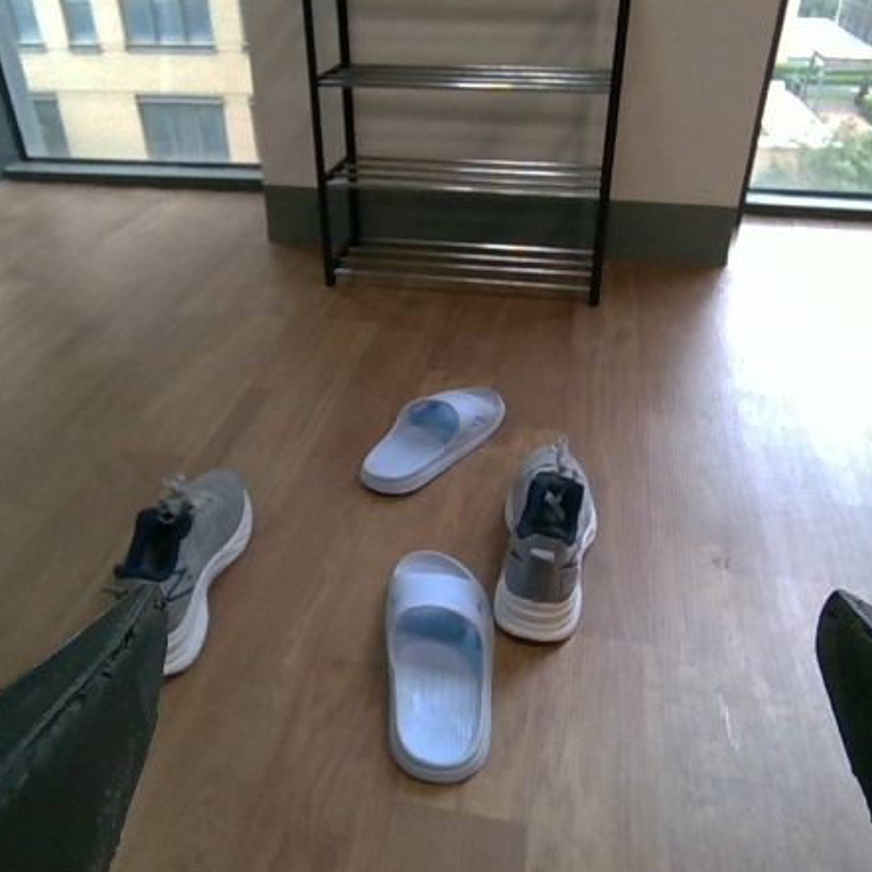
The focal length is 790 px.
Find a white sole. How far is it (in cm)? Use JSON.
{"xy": [184, 644], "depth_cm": 72.5}
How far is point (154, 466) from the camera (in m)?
1.002
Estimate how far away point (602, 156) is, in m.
1.383
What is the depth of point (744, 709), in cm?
69.2
